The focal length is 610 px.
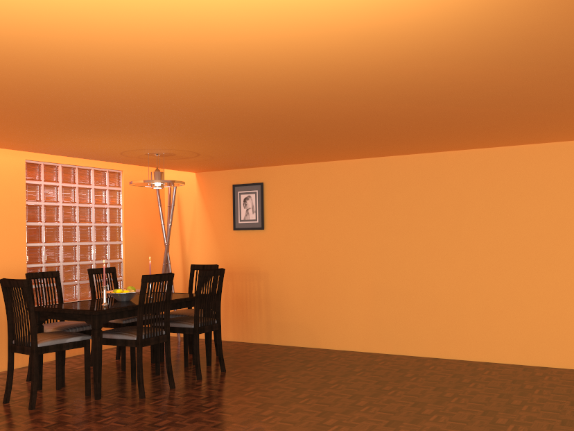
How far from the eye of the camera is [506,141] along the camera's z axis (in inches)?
179

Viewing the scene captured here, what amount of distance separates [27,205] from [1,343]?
3.74 feet

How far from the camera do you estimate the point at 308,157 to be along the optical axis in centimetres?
535

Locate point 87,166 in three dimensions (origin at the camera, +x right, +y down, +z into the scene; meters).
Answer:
(-1.85, -0.45, 5.80)

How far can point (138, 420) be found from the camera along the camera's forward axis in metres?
3.51

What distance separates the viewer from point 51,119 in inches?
139

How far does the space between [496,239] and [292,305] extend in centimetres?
200

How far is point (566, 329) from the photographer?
4543mm

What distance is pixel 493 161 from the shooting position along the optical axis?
15.9ft

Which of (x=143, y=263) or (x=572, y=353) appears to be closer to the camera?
(x=572, y=353)

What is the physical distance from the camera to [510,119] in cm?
368

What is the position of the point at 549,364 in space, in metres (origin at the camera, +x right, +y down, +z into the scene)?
(2.00, 1.14, 4.60)

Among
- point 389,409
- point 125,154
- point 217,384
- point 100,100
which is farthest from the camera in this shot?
point 125,154

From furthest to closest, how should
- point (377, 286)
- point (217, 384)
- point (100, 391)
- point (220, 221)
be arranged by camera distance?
1. point (220, 221)
2. point (377, 286)
3. point (217, 384)
4. point (100, 391)

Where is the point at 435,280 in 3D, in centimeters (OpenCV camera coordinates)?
(124, 54, 508)

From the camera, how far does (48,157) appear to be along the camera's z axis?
5418 mm

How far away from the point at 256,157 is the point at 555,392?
2.95 metres

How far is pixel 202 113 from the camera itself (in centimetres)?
340

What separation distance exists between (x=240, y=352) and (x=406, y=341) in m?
1.48

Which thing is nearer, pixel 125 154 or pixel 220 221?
pixel 125 154

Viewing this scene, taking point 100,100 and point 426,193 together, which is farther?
point 426,193

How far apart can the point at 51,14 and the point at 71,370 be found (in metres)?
3.68

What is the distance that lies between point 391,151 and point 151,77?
110 inches
